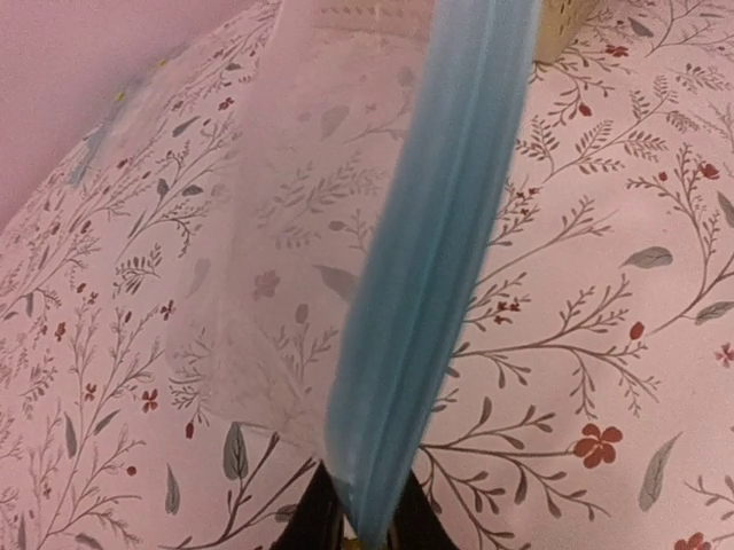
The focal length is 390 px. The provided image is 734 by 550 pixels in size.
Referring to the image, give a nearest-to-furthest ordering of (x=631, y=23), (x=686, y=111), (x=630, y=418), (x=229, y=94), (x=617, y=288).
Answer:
(x=630, y=418)
(x=617, y=288)
(x=686, y=111)
(x=631, y=23)
(x=229, y=94)

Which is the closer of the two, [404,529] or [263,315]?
[404,529]

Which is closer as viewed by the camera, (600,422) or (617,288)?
(600,422)

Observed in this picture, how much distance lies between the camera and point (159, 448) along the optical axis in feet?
0.56

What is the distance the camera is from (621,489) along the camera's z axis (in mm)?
105

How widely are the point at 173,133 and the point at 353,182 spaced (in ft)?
0.70

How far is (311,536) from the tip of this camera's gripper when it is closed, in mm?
37

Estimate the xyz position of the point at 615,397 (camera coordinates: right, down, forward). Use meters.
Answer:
(0.095, 0.048, 0.122)

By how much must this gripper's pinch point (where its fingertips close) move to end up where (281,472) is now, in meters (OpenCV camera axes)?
(-0.035, 0.034, 0.054)

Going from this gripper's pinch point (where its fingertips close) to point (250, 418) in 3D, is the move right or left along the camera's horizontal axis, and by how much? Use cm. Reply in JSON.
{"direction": "left", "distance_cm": 5.2}

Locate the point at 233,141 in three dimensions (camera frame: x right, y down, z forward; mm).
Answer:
(-97, -96, 272)

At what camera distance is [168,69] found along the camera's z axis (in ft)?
1.37

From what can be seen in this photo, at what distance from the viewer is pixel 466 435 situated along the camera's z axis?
13.4cm

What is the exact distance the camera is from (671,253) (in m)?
0.14

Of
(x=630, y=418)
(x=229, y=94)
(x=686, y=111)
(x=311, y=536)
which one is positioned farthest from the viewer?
(x=229, y=94)

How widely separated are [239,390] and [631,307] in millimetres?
178

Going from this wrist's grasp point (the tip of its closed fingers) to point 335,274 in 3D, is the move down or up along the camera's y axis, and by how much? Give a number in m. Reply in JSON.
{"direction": "up", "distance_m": 0.049}

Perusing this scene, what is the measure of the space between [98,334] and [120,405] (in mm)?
63

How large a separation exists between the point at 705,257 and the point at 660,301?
0.04 metres

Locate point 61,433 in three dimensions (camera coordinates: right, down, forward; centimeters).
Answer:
(-20.6, 11.2, 19.6)

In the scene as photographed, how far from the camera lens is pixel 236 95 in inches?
12.15

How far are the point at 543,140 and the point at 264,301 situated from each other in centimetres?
16.9

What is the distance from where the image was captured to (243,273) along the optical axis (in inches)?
8.08

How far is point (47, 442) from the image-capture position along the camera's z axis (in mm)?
196

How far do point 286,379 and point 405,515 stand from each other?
0.11m

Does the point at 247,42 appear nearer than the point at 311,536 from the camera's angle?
No

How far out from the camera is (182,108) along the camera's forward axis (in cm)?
33.7
